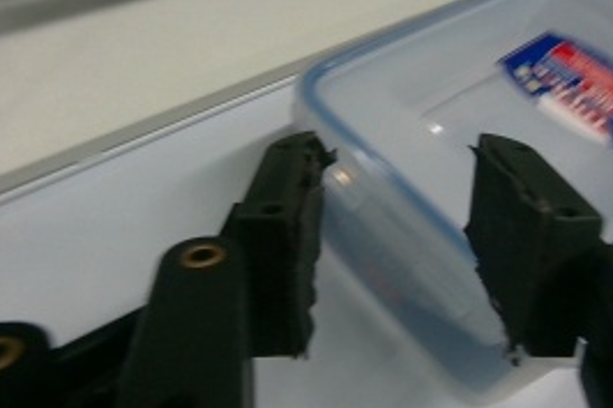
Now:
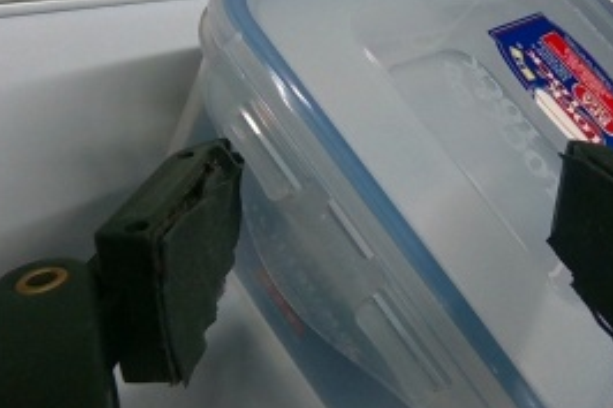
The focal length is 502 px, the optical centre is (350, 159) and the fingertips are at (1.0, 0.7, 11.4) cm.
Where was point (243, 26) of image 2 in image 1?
[316, 108]
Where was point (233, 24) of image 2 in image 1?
[310, 108]
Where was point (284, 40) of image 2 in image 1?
[344, 112]
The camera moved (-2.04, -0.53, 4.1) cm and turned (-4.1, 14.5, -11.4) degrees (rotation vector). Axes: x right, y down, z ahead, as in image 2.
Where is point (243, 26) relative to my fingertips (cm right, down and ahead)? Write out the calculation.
In image 1: (316, 108)
Lens distortion: small
With the camera's turn undone = (316, 108) rotated by (4.1, -14.5, 11.4) degrees = (198, 49)
Disparity in x = 198 - 243 = -45 px
Pixels from centre = 198 - 350 = -152 px
Depth = (focal length * move right - pixels from centre * move ahead) / disparity = (502 * (-2.04) - (-152) * 4.1) / (-45) = (-1024.08 - (-623.2)) / (-45) = -400.88 / (-45) = 8.9 cm
Right of the camera = (x - centre x) * depth / focal length = (243 - 350) * 8.9 / 502 = -1.9 cm
Down from the camera = (y - centre y) * depth / focal length = (26 - 159) * 8.9 / 502 = -2.4 cm
From the fingertips = (right, down, depth) - fingertips = (-1.9, -2.4, 8.9) - (1.0, 0.7, 11.4) = (-2.9, -3.1, -2.5) cm
Would the fingertips close on that exact spot? no
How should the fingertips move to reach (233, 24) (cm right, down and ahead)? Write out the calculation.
In image 1: (310, 108)
Lens distortion: small
With the camera's turn undone = (310, 108) rotated by (4.1, -14.5, 11.4) degrees = (192, 47)
Disparity in x = 192 - 233 = -41 px
Pixels from centre = 192 - 350 = -158 px
Depth = (focal length * move right - pixels from centre * move ahead) / disparity = (502 * (-2.04) - (-158) * 4.1) / (-41) = (-1024.08 - (-647.8)) / (-41) = -376.28 / (-41) = 9.2 cm
Right of the camera = (x - centre x) * depth / focal length = (233 - 350) * 9.2 / 502 = -2.1 cm
Down from the camera = (y - centre y) * depth / focal length = (24 - 159) * 9.2 / 502 = -2.5 cm
From the fingertips = (right, down, depth) - fingertips = (-2.1, -2.5, 9.2) - (1.0, 0.7, 11.4) = (-3.1, -3.2, -2.2) cm
Would the fingertips close on that exact spot? no
